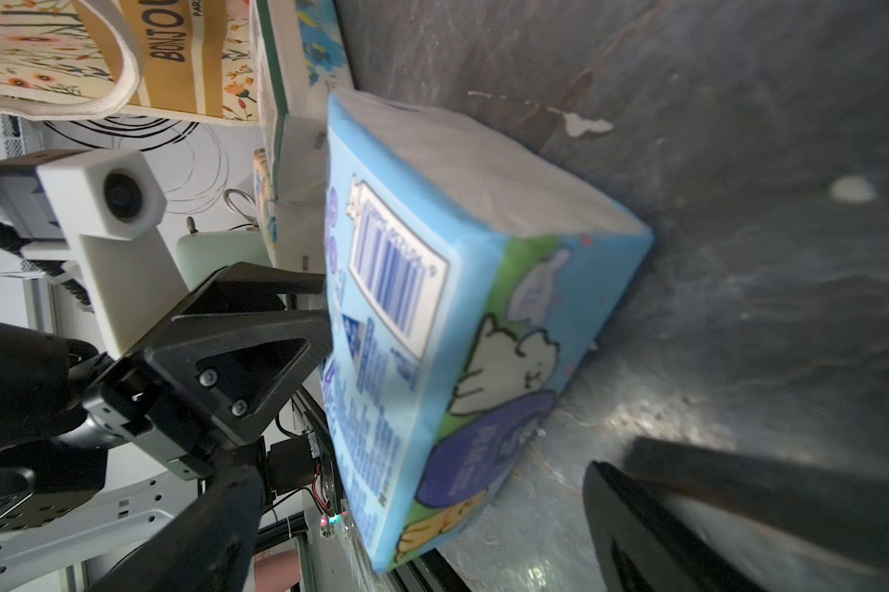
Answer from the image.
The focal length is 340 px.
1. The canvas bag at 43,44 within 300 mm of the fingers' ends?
No.
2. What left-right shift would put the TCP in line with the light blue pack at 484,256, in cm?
1.0 cm right.
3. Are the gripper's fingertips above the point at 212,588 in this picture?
Yes.
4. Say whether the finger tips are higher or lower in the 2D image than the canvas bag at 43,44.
Lower.
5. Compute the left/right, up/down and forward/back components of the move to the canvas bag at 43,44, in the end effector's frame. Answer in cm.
29.8 cm left / 12.9 cm up / 25.0 cm forward.
